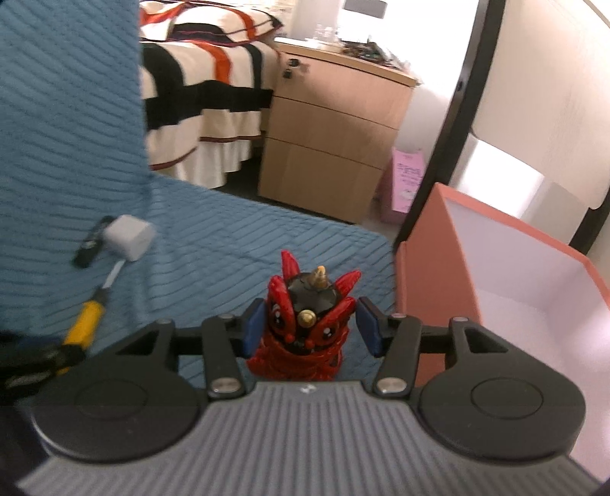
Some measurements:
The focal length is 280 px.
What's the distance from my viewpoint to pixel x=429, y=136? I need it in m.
Roughly 1.212 metres.
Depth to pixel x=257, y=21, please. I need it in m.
Roughly 0.786 metres.
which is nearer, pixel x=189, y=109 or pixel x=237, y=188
Pixel x=189, y=109.
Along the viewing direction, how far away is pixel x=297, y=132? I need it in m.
Roughly 0.888 metres.
